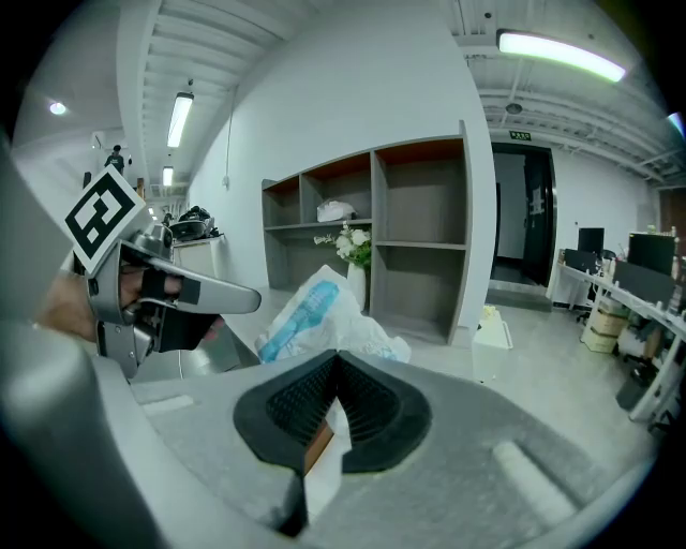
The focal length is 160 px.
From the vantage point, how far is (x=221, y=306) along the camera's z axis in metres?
0.118

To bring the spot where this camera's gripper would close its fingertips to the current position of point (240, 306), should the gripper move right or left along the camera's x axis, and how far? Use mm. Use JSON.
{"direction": "left", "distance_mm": 82}

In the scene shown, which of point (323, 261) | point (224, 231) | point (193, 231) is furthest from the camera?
point (224, 231)

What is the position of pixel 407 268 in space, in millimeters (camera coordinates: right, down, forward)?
(231, -16, 531)

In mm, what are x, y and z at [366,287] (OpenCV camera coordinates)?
(96, 55, 599)

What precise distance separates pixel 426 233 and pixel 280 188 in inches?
27.28

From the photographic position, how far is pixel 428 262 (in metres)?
0.488

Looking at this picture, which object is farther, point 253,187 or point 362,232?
point 253,187

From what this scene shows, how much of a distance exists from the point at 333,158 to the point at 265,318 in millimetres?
706

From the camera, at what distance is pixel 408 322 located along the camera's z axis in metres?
0.521

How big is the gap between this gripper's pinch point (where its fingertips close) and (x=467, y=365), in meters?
0.408

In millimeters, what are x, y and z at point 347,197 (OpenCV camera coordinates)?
(29, -297, 603)

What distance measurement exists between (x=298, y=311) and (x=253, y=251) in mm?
1256

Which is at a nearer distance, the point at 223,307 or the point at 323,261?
the point at 223,307

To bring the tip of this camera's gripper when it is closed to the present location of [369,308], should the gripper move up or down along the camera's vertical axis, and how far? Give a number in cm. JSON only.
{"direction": "down", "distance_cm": 8.6}

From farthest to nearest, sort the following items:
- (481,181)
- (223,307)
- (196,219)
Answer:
(196,219), (481,181), (223,307)

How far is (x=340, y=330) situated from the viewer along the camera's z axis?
0.383ft

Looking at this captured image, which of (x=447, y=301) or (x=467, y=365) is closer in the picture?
(x=467, y=365)

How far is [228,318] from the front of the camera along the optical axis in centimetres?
54.8

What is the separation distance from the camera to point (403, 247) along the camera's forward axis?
0.525m

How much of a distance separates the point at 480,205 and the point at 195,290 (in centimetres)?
61.9

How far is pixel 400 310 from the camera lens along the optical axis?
0.572 metres

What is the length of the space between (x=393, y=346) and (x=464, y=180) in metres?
0.457

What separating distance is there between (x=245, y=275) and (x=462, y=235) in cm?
155.8

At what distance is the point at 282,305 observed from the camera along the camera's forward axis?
2.212 ft

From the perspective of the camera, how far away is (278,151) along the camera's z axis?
0.803 m

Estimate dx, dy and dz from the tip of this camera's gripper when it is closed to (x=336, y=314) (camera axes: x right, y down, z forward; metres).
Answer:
(0.004, -0.021, 0.017)
